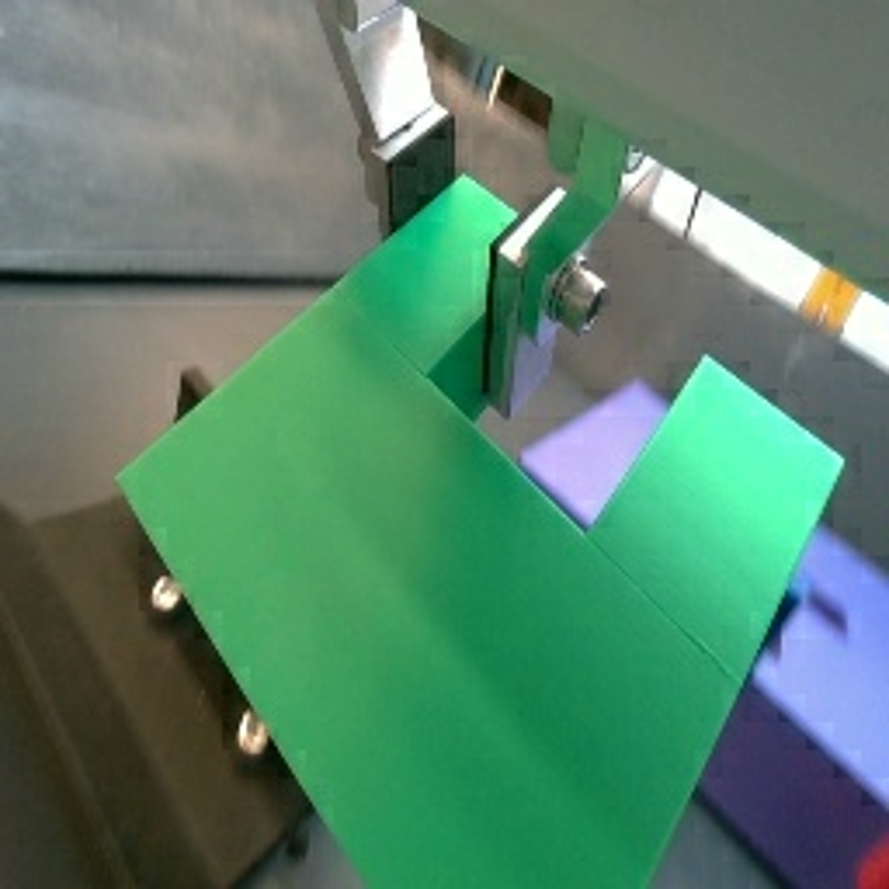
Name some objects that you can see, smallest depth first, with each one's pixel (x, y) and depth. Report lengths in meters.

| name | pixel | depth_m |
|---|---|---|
| purple plastic block | [762, 776] | 0.226 |
| purple plastic block | [828, 675] | 0.251 |
| purple plastic block | [581, 463] | 0.294 |

